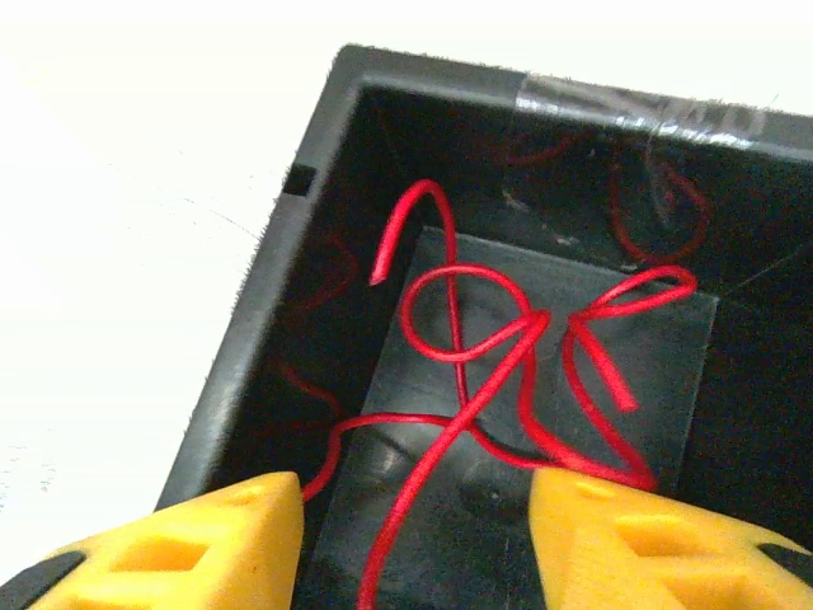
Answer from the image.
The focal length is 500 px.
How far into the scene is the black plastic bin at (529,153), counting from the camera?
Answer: 108 mm
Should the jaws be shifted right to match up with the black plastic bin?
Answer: Yes
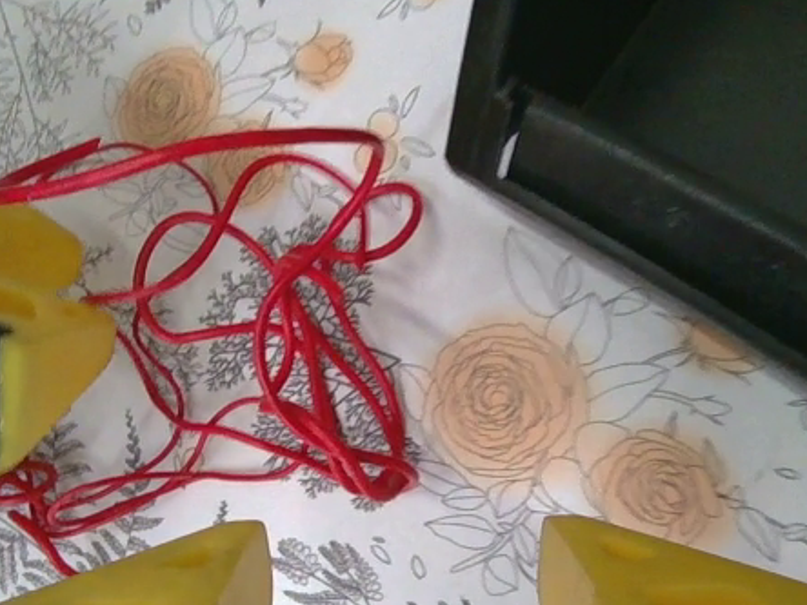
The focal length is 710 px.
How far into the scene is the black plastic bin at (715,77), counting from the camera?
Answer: 175 mm
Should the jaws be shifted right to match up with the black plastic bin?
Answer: Yes
